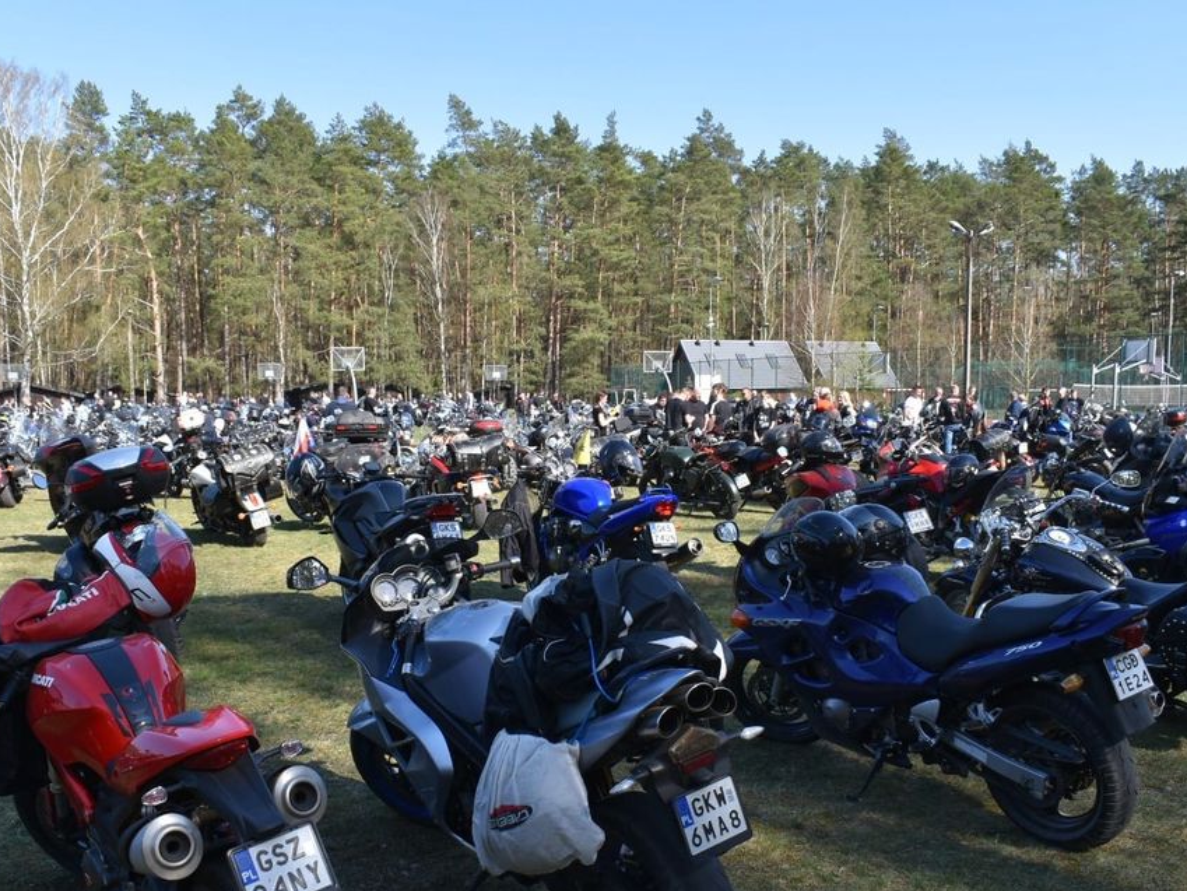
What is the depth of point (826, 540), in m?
4.625
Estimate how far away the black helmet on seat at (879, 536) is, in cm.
503.5
